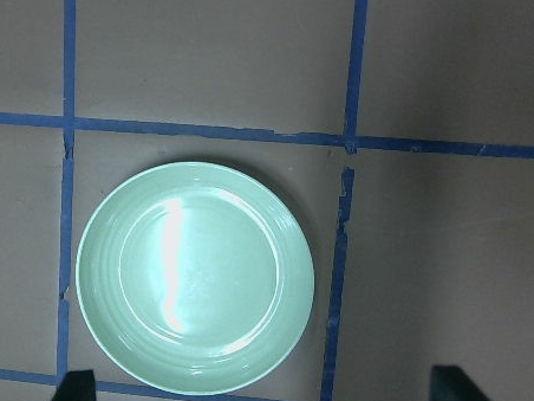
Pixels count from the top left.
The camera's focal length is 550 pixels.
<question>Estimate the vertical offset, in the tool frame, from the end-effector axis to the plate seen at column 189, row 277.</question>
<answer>It's 59 millimetres down.</answer>
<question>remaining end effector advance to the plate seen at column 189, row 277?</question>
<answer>I'd say 317 millimetres.</answer>
